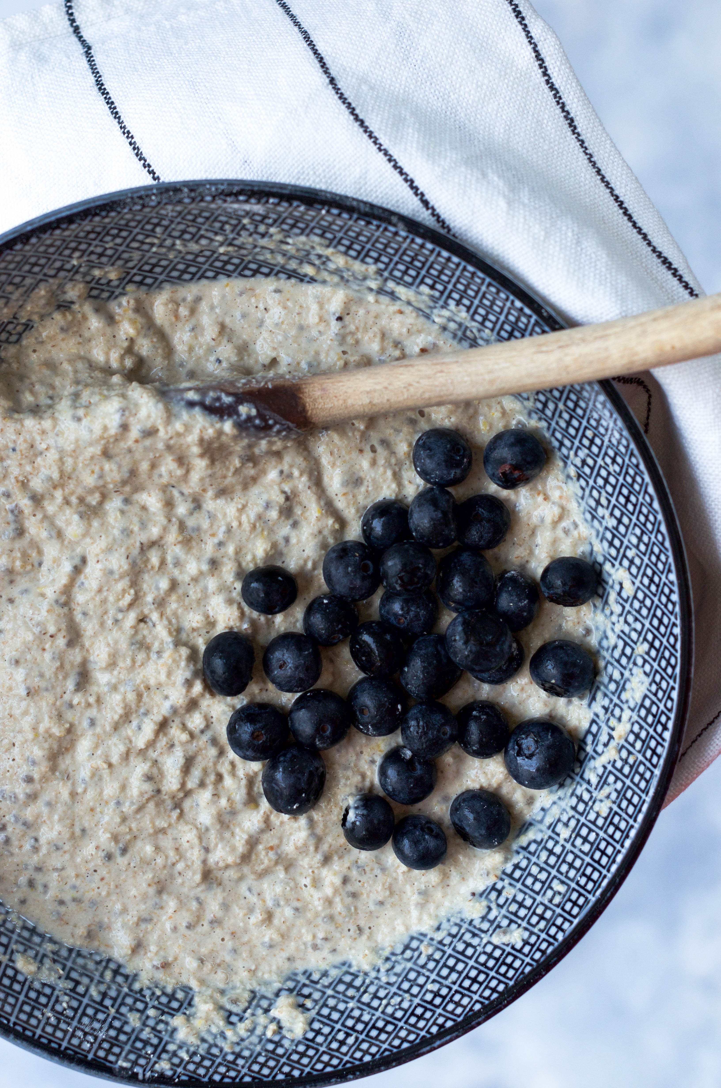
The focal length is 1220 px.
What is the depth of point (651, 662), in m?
0.278
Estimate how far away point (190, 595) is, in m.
0.283
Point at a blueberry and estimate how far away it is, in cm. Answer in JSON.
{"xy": [539, 754], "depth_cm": 27.8}
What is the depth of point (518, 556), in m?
0.288
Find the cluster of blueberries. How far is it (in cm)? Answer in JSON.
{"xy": [412, 656], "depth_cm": 28.1}
